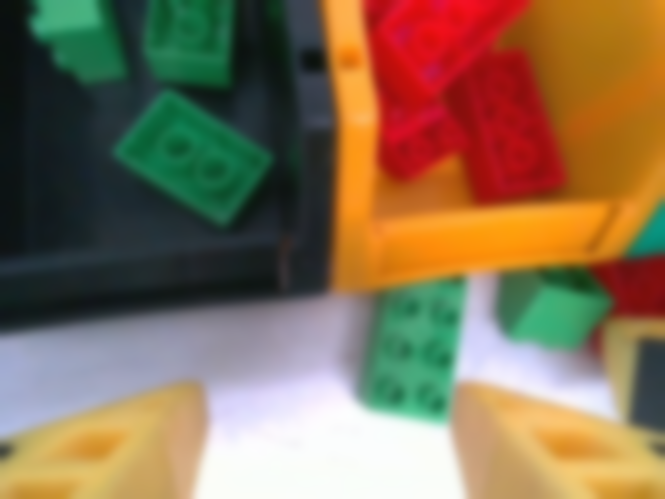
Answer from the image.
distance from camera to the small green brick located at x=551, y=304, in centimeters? 15.9 cm
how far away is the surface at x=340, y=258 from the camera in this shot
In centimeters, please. 13.1 cm
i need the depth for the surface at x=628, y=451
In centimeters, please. 6.1 cm
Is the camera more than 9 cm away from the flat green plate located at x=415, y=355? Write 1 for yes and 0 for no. 1
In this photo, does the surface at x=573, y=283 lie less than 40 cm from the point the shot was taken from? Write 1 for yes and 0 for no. 1
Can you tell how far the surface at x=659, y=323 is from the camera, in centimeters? 14.9 cm
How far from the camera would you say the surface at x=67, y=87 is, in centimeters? 16.9 cm
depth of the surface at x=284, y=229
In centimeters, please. 16.7 cm
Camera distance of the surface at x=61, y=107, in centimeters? 16.7 cm
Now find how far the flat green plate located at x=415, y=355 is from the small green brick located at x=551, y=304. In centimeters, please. 5.8 cm
